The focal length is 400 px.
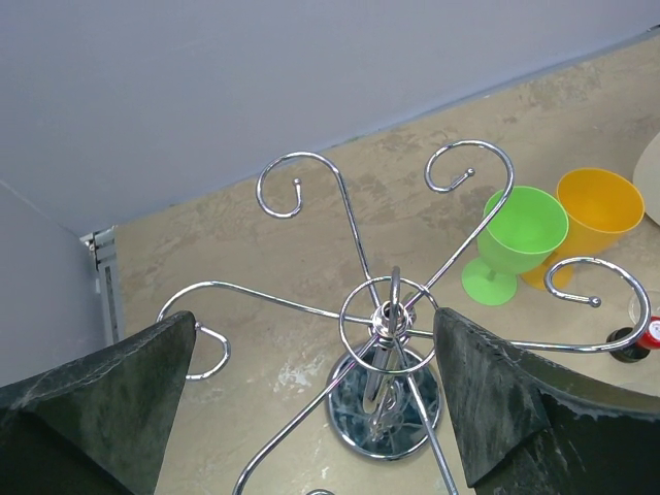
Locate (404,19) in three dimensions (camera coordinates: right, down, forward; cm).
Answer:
(10.0, -33.5, 57.4)

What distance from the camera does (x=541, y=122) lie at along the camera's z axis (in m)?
0.685

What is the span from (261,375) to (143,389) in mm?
449

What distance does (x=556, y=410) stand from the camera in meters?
0.069

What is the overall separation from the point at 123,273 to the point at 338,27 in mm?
491

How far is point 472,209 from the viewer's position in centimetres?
61.9

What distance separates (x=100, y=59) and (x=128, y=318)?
352 mm

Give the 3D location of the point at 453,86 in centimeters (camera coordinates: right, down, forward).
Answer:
(21.2, -29.6, 71.6)

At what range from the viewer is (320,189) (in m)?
0.666

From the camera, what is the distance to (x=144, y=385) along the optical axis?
107 mm

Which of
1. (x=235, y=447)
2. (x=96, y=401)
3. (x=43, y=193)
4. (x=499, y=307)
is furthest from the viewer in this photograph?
(x=43, y=193)

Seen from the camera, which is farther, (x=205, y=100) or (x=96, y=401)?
(x=205, y=100)

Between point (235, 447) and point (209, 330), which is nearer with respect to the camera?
point (235, 447)

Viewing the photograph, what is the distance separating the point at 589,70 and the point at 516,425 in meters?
0.859

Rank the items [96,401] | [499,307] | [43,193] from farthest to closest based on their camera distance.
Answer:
[43,193], [499,307], [96,401]

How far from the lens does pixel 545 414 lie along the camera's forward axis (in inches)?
2.83

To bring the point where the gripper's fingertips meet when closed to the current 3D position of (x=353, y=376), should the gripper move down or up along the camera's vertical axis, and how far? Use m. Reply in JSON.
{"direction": "down", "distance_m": 0.132}

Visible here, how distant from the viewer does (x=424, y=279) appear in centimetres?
57.4

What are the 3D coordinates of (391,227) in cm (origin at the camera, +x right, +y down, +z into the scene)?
(8.6, -3.6, 61.9)

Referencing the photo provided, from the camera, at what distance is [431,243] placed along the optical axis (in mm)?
599

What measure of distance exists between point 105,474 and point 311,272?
509mm

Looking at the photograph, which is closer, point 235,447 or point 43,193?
point 235,447

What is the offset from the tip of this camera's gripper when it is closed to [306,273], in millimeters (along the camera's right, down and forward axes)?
(-34, 9, 449)

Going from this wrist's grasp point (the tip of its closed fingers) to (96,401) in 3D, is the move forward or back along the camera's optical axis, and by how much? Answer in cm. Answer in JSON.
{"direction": "back", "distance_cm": 6.3}

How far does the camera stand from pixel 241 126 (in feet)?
2.035

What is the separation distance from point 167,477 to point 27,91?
0.493 meters

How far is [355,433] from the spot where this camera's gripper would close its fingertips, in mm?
378
